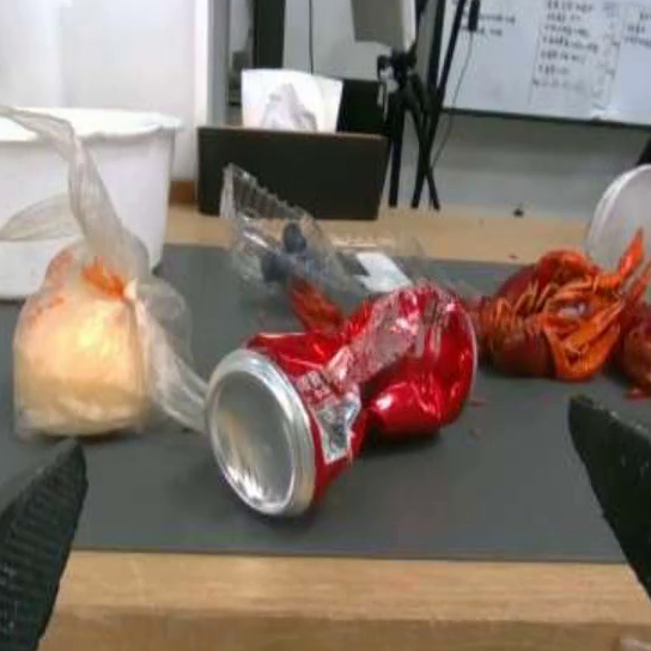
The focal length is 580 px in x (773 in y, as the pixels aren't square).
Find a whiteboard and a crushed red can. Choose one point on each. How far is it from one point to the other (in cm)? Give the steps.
Whiteboard: pixel (592, 35), depth ≈ 237.3 cm
Crushed red can: pixel (297, 400), depth ≈ 21.6 cm
Offset across the image ≈ 170.5 cm
Depth offset = 237.3 - 21.6 = 215.7 cm
Straight-line distance = √(offset across the image² + depth offset²) = √(170.5² + 215.7²) = 274.9 cm
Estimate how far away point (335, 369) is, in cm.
23.5
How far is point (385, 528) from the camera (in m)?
0.244
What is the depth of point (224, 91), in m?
0.835
